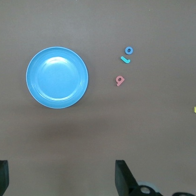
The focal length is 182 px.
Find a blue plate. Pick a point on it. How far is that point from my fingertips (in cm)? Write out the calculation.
Where the fingertips would meet: at (62, 164), depth ≈ 16.4 cm
Blue plate: at (56, 77), depth ≈ 59.8 cm
Ahead = object depth - fingertip depth = 59.8 - 16.4 = 43.4 cm
Right of the fingertips ≈ -4.6 cm
Down from the fingertips ≈ -12.2 cm
Straight-line distance = √(ahead² + right² + down²) = √(43.4² + (-4.6)² + (-12.2)²) = 45.3 cm
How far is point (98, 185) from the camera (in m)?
0.679
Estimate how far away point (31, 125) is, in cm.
63.1
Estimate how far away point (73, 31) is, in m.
0.577
